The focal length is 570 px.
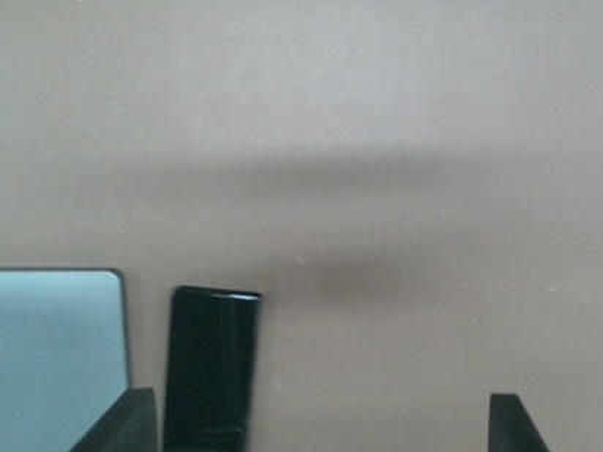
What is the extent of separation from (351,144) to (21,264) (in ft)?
0.93

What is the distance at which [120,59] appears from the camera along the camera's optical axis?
1.460 feet

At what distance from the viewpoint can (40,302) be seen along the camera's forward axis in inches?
18.89

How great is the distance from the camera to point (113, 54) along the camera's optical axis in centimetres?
44.5

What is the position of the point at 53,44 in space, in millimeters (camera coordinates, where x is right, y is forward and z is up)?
(-187, 447, 139)

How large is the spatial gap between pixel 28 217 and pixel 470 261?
35.7 cm

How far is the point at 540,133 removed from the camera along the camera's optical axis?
0.43m

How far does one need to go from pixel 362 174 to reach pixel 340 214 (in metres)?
0.04

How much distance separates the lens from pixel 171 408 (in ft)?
1.62

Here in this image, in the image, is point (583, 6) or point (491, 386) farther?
point (491, 386)

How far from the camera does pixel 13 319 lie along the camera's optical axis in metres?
0.48

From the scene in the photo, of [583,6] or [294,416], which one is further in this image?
[294,416]

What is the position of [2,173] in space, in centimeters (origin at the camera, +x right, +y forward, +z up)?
(-23.3, 46.9, 4.2)

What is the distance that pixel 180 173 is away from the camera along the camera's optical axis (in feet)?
1.51

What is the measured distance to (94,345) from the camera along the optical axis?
0.49 m

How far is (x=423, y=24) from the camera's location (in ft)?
1.39

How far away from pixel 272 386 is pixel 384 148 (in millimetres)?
221

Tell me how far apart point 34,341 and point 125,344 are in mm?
71

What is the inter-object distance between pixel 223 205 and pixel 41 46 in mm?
182

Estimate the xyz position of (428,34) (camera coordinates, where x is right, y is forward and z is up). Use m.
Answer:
(0.098, 0.424, 0.149)

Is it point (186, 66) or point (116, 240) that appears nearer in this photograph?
point (186, 66)
